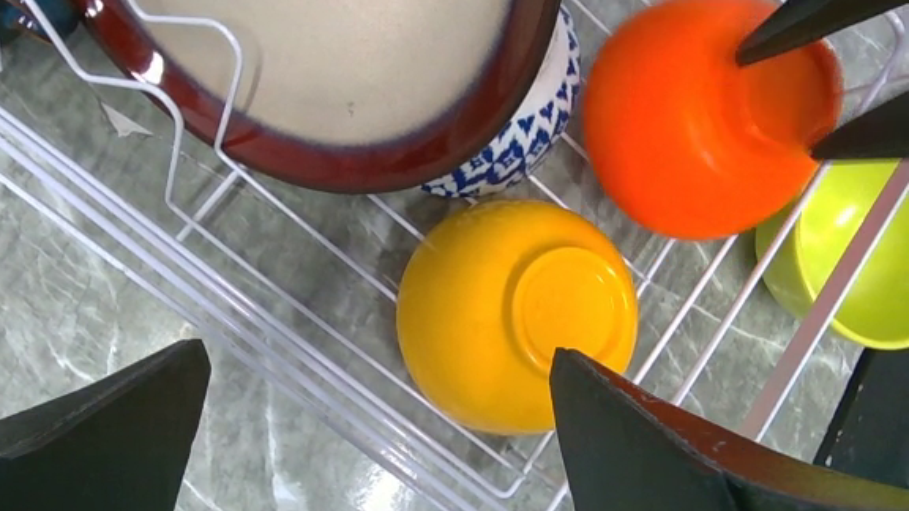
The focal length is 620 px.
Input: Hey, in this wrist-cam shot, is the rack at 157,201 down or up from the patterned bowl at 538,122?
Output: down
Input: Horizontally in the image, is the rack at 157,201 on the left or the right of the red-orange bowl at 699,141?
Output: left
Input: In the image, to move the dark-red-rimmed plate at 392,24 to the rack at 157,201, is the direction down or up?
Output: down
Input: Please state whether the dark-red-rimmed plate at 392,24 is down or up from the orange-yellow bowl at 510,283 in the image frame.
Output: up
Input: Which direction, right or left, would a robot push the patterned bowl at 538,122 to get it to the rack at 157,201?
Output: left
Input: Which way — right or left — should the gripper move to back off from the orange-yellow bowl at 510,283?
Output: left
